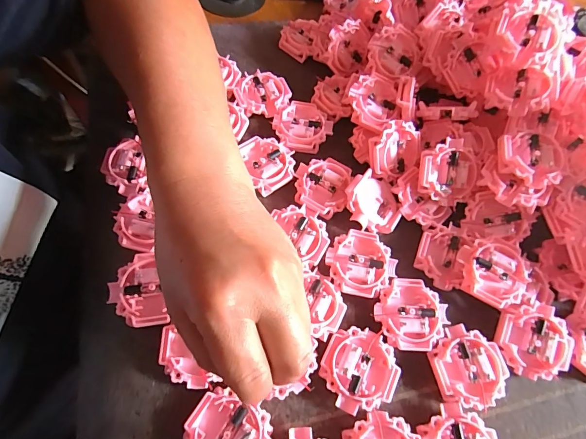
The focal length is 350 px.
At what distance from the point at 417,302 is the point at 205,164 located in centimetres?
18.9

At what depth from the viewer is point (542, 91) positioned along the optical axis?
28.5cm

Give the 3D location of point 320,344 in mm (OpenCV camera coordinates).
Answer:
(20, 89, 251)

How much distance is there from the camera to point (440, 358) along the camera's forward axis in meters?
0.257

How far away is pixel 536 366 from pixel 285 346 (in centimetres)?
21.3

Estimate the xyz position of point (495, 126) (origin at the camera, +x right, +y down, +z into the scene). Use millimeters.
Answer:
(190, -88, 330)

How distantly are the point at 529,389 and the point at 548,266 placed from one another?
0.101 m

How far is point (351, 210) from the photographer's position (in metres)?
0.292

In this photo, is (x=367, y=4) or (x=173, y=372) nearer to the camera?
(x=173, y=372)

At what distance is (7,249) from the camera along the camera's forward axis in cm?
23.6

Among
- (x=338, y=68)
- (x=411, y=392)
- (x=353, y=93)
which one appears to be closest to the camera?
(x=411, y=392)

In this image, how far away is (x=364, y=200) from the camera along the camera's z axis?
292 mm

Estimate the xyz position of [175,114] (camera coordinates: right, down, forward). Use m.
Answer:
(-0.070, -0.063, 0.209)

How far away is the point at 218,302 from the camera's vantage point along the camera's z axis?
0.155m

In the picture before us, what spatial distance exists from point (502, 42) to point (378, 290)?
22.3cm

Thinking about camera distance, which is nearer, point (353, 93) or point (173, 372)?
point (173, 372)

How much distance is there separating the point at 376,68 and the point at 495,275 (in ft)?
0.693

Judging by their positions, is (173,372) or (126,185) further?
(126,185)

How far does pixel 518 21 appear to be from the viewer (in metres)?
0.288

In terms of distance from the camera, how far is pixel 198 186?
0.641 feet

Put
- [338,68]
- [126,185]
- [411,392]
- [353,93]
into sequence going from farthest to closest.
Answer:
[338,68]
[353,93]
[126,185]
[411,392]

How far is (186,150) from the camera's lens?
202mm

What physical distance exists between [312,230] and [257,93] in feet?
0.505
